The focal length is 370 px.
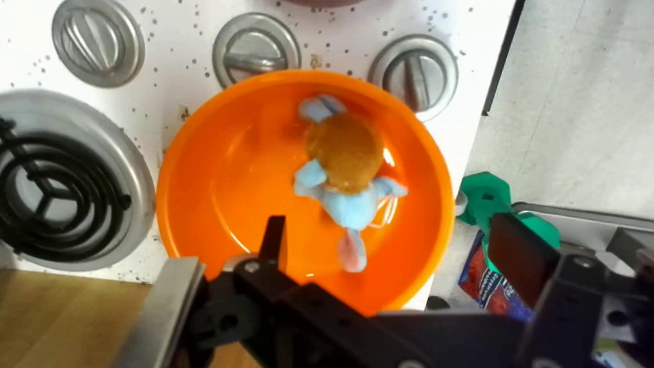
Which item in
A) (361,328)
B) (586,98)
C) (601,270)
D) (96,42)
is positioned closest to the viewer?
(361,328)

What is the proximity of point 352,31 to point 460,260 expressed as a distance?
34.65 inches

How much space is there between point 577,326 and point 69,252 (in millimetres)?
286

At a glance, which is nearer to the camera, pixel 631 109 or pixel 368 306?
pixel 368 306

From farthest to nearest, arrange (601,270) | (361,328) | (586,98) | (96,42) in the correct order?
(586,98)
(96,42)
(601,270)
(361,328)

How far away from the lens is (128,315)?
241 millimetres

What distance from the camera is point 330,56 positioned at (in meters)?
0.229

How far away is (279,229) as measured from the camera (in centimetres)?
14.2

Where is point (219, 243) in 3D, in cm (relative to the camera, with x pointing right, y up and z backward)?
(-7.2, -3.9, -25.1)

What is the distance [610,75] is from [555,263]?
3.079 feet

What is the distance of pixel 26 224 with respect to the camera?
0.245 m

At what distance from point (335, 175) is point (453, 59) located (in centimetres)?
10.2

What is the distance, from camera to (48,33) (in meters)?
0.223

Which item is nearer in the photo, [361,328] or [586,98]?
[361,328]

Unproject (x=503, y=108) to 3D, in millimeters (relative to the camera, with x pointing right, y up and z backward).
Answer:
(404, 177, -861)

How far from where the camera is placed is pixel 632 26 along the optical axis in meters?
0.785

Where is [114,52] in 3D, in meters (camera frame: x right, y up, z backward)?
(-0.127, 0.080, -0.225)

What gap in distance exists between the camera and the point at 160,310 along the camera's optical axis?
0.091 m

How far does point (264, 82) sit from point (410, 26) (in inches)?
3.87

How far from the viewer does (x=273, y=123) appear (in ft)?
0.771

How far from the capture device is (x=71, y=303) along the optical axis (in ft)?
0.796

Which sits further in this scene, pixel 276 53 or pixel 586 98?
pixel 586 98

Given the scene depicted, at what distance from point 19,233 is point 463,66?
0.304 m
